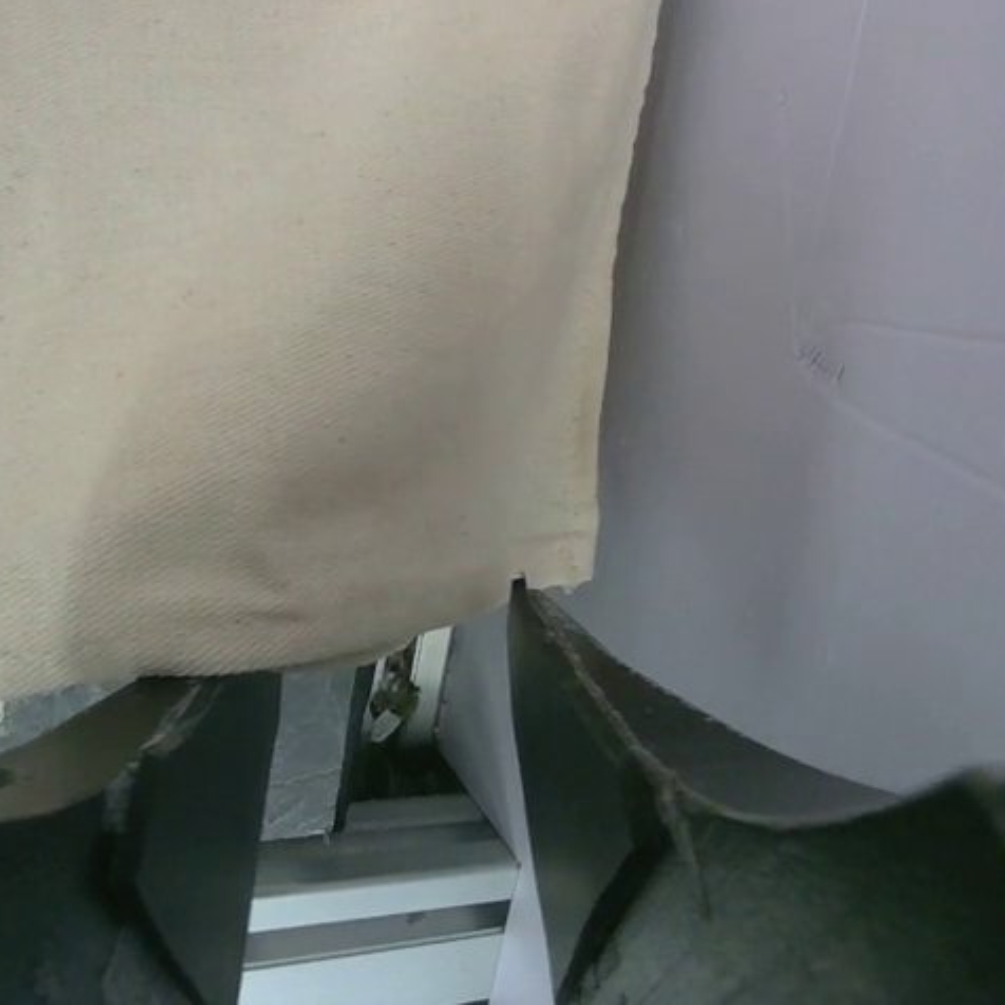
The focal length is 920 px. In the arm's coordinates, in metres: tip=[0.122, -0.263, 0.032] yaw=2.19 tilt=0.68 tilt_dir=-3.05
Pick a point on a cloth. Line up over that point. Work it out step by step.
Cloth: pixel (60, 302)
Spot straight below the gripper: (391, 604)
Offset right in the image ~ -0.046 m
Offset up in the image ~ 0.050 m
Image right, in the arm's axes = (cos(yaw), sin(yaw)) = (cos(2.19), sin(2.19)) = (-0.580, 0.814)
Image up, in the arm's axes = (-sin(yaw), cos(yaw)) = (-0.814, -0.580)
Move = offset right * image right + offset up * image up = -0.046 * (-0.580, 0.814) + 0.050 * (-0.814, -0.580) = (-0.014, -0.066) m
Goal = tip + move = (0.122, -0.263) + (-0.014, -0.066) = (0.108, -0.329) m
Length of the move = sqrt((-0.014)**2 + (-0.066)**2) = 0.067 m
Lined up before moving (within 0.02 m)? 0.067 >= 0.02, so no
